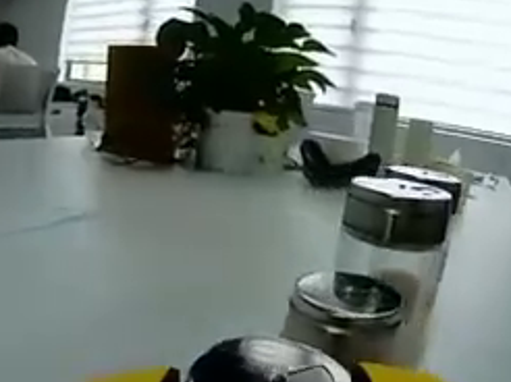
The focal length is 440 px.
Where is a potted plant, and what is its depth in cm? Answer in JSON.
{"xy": [244, 73], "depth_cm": 88.4}
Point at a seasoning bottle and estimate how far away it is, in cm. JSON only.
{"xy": [345, 316], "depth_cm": 14.2}
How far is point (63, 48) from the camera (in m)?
3.796
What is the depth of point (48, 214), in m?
0.459
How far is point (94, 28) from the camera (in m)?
3.565
